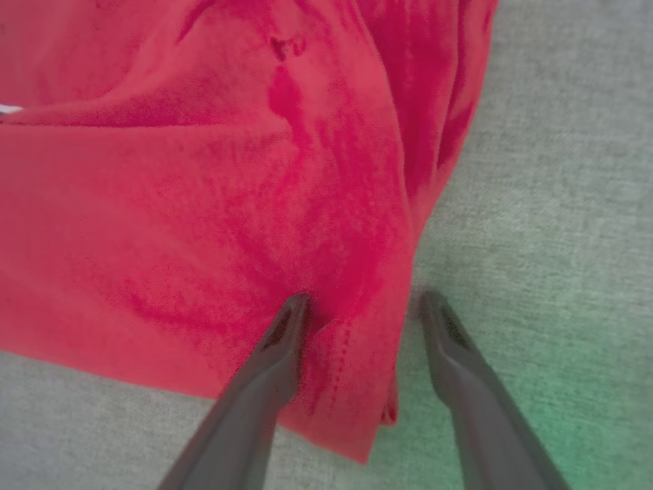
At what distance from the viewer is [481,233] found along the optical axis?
8.8 cm

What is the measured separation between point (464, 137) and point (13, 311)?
176 mm

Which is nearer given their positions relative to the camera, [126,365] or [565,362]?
[565,362]

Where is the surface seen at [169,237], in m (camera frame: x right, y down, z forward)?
(-0.053, -0.002, 0.117)

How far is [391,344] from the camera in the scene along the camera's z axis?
92 millimetres

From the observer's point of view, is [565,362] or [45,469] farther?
[45,469]

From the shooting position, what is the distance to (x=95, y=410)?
13.1cm

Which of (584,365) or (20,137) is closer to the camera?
(584,365)

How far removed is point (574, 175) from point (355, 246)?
6.2 cm

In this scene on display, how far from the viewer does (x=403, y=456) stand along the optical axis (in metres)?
0.10

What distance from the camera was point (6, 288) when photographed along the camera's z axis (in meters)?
0.14

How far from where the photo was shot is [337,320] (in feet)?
0.32

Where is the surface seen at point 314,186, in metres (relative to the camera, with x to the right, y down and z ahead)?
(-0.003, -0.017, 0.102)

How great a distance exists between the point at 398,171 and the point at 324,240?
0.03m

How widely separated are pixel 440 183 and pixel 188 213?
8.1cm

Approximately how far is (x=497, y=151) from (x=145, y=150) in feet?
0.37

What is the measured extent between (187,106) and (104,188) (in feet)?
0.14

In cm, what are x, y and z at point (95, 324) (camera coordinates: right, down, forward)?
(-8.3, 2.9, 12.7)

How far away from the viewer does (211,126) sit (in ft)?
0.36

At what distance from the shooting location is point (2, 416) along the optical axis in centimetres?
15.1

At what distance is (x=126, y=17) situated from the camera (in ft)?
0.39
